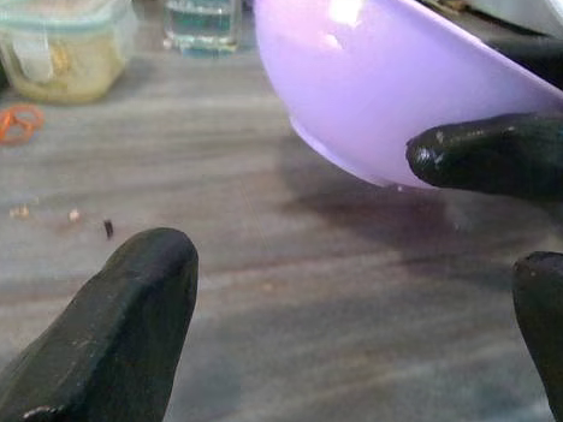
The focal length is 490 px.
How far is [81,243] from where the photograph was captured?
0.180 m

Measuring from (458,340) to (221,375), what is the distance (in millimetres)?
74

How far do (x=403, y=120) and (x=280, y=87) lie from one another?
51 millimetres

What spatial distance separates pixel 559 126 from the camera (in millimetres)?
127

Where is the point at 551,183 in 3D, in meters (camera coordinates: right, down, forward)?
(0.076, -0.008, 0.132)

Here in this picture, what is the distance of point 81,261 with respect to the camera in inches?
6.78

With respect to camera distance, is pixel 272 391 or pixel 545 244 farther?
pixel 545 244

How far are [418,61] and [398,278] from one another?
78mm

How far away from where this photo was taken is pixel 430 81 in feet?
0.430

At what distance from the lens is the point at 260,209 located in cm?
20.5

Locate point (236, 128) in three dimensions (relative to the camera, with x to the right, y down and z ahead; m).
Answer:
(-0.024, -0.045, 0.272)

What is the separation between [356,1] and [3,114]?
20.8cm

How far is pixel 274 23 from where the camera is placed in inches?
6.21

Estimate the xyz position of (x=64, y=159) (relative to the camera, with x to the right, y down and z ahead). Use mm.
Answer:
(-98, -23, 231)

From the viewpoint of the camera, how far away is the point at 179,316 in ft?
0.301

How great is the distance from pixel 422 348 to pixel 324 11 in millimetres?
103

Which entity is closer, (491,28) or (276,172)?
(276,172)

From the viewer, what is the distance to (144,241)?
0.094 meters

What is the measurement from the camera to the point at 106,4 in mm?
299

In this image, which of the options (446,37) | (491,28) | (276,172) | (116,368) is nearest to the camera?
(116,368)

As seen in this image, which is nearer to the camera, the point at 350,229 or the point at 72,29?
the point at 350,229

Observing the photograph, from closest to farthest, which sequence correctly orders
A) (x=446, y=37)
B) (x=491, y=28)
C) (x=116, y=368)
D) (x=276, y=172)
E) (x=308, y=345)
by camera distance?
(x=116, y=368)
(x=446, y=37)
(x=308, y=345)
(x=276, y=172)
(x=491, y=28)

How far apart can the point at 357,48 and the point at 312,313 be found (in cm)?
8.1
